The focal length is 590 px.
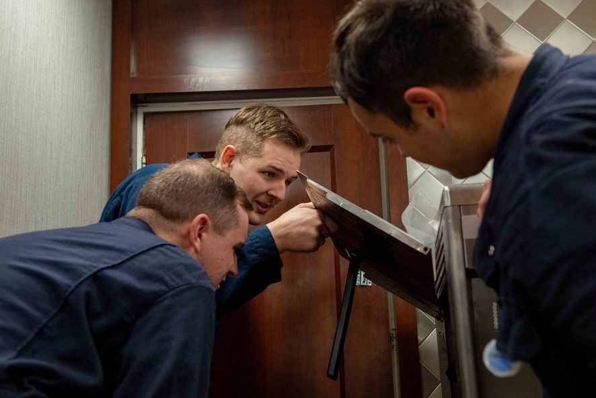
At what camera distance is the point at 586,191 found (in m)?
0.45

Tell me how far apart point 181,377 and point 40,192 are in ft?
3.14

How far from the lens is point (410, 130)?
0.67 m

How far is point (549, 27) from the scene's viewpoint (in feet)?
6.64

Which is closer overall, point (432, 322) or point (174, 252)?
point (174, 252)

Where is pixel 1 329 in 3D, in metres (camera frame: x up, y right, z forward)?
(-0.17, -0.39, 0.78)

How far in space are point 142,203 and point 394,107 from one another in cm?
62

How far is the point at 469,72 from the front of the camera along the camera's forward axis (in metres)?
0.62

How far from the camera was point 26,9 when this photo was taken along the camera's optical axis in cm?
162

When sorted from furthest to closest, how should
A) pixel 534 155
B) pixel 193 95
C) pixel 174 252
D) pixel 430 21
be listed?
pixel 193 95 → pixel 174 252 → pixel 430 21 → pixel 534 155

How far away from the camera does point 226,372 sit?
6.27 ft

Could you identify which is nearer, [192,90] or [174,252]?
[174,252]

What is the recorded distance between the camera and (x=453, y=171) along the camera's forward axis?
696 mm

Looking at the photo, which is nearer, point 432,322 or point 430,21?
point 430,21

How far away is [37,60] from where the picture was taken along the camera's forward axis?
1.65 metres

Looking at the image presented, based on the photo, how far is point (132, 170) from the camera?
204 cm

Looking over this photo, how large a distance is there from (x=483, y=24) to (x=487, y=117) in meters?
0.11

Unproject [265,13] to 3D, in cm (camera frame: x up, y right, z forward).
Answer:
(66, -12, 209)

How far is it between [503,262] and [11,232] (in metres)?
1.29

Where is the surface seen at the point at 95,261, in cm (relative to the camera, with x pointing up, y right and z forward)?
(-9, -30, 87)

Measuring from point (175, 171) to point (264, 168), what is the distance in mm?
465

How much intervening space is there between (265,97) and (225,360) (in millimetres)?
909

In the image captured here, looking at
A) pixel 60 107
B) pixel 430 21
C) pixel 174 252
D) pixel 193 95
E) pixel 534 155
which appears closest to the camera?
pixel 534 155
